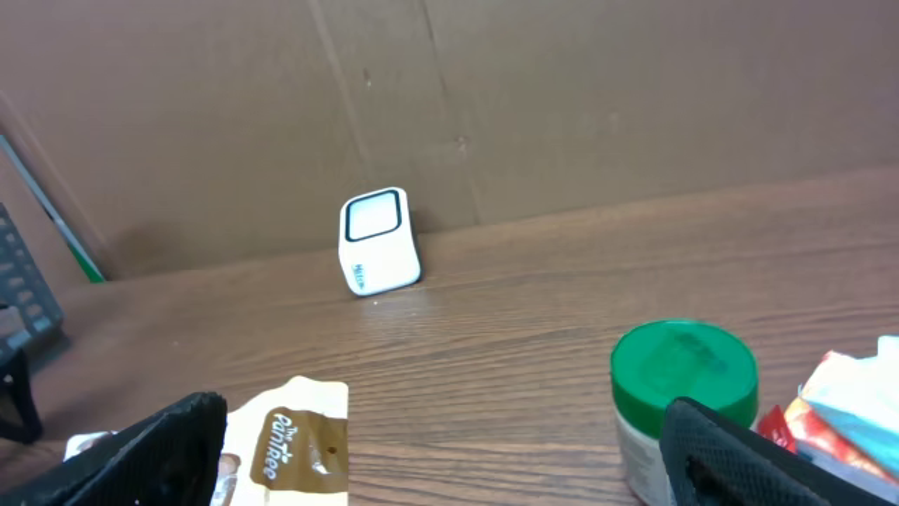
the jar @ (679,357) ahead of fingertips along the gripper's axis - 4 in
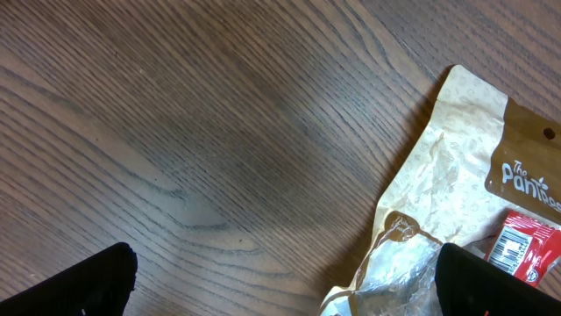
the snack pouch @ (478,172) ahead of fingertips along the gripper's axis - 3 in
